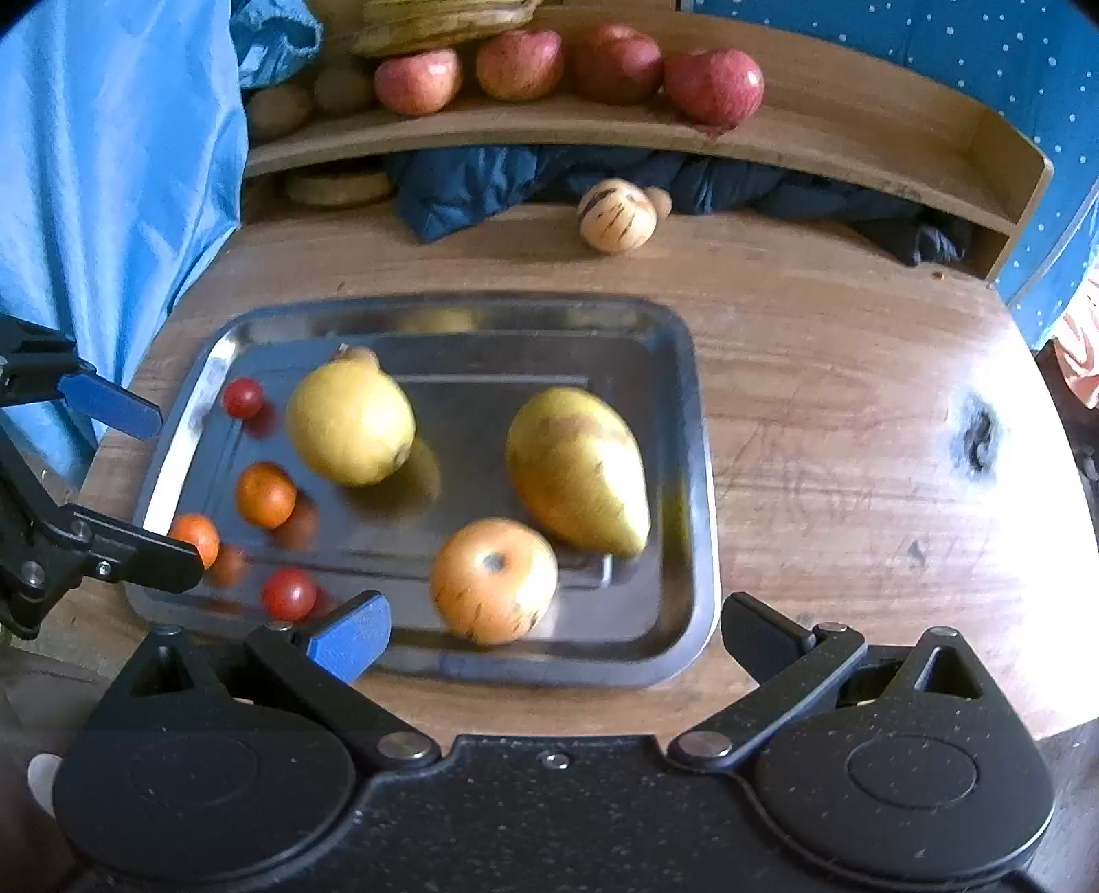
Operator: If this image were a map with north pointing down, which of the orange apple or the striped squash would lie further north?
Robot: the orange apple
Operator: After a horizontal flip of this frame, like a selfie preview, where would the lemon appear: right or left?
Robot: right
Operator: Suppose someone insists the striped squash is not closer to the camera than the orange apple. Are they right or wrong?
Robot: right
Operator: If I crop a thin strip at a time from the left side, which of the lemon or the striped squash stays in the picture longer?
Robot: the striped squash
